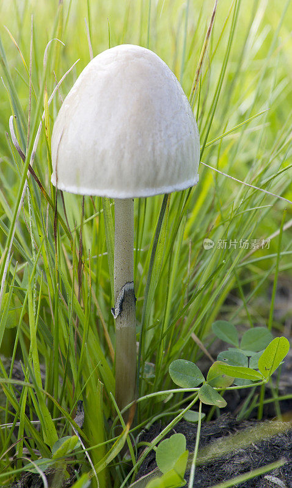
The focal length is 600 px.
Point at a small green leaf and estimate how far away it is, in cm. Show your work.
Pixel: (240, 372)
Edges: (218, 366), (262, 377)
Span in the image = √((262 − 218)² + (377 − 366)²) = 45 px
Physical span ≈ 1.4 cm
Depth = focal length × physical span / span in the image = 600 × 1.4 / 45 = 18.7 cm
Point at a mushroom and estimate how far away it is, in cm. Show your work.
Pixel: (124, 161)
Edges: (120, 408), (127, 44)
Span in the image = √((127 − 120)² + (408 − 44)²) = 364 px
Physical span ≈ 9.9 cm
Depth = focal length × physical span / span in the image = 600 × 9.9 / 364 = 16.3 cm
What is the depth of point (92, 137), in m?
0.16
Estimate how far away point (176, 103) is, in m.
0.17
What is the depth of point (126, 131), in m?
0.16
